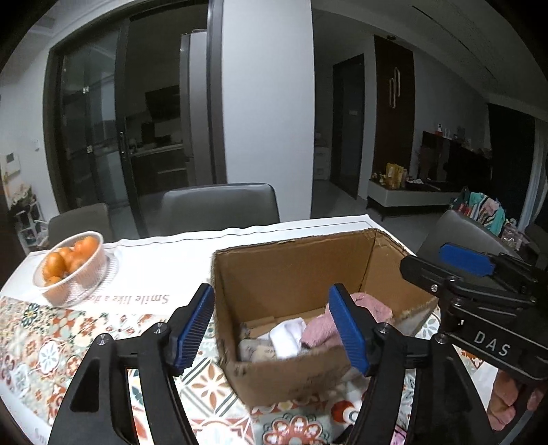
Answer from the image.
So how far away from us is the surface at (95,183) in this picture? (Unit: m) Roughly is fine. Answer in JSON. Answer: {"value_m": 1.2}
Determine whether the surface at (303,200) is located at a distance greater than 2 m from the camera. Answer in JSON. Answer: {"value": false}
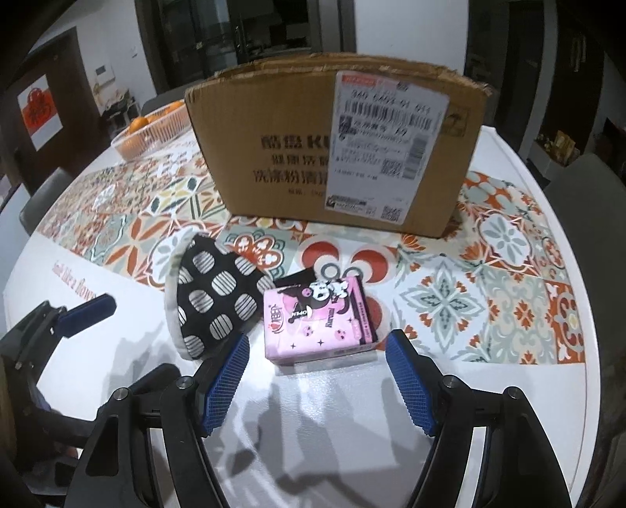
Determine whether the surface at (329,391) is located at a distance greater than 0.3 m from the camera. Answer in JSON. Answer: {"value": false}
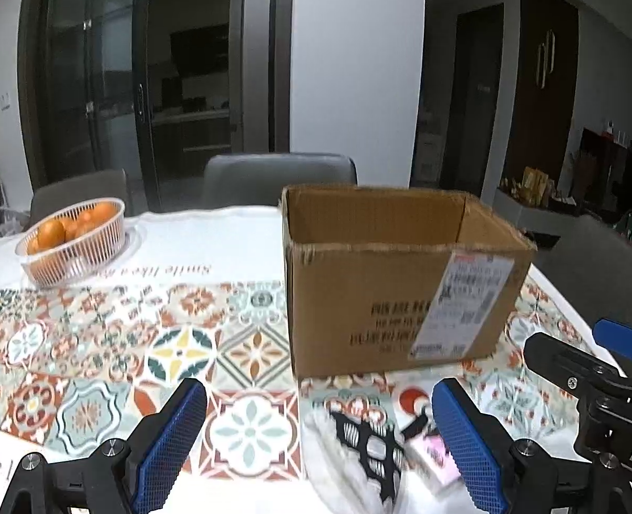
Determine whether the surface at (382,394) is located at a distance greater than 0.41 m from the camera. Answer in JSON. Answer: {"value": false}
